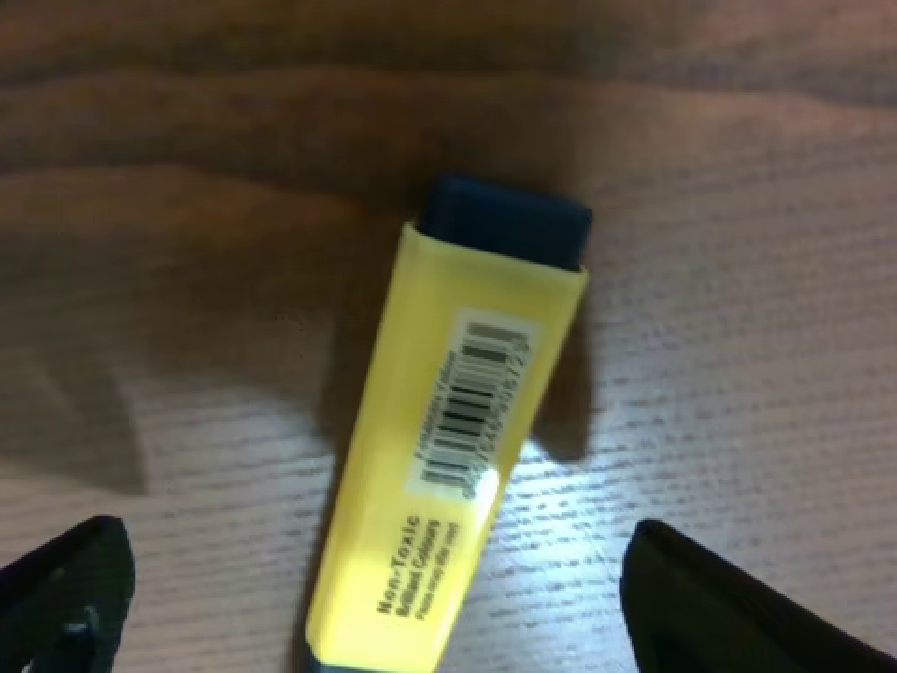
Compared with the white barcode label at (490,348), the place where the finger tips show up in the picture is lower.
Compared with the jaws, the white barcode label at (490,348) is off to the right.
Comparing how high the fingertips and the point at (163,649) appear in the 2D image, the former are higher.
